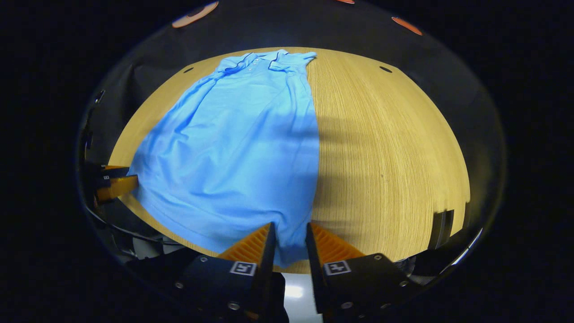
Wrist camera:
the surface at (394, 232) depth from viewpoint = 12.6 centimetres.
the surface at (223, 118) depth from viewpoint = 19.8 centimetres.
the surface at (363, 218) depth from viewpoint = 13.9 centimetres.
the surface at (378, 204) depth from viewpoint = 14.4 centimetres.
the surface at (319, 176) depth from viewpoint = 16.2 centimetres.
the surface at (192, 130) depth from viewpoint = 19.0 centimetres.
